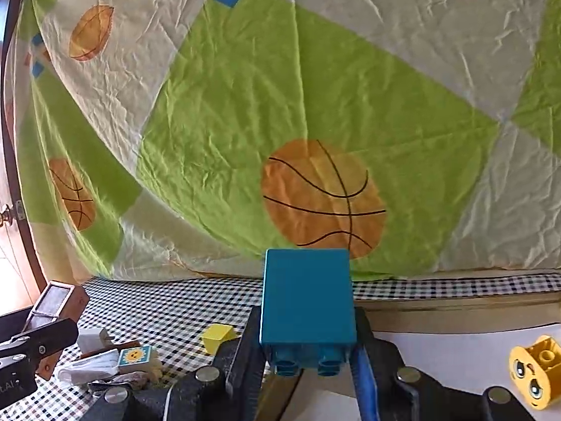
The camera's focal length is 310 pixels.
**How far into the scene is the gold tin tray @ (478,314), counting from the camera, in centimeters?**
26.4 cm

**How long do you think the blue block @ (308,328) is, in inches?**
1.7 in

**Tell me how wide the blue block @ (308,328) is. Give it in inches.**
1.2 in

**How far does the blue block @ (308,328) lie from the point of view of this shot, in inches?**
3.8 in

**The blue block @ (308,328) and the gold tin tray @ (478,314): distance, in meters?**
0.244 m

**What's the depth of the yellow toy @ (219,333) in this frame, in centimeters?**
32.1 cm

